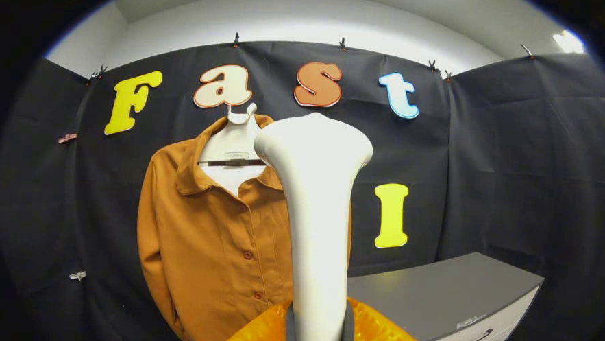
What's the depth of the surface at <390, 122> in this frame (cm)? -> 92.6 centimeters
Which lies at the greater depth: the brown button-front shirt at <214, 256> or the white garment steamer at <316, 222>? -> The brown button-front shirt
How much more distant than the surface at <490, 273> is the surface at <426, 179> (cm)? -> 55.7 centimeters
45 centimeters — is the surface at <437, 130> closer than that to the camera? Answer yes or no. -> No
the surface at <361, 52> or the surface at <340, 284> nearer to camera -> The surface at <340, 284>
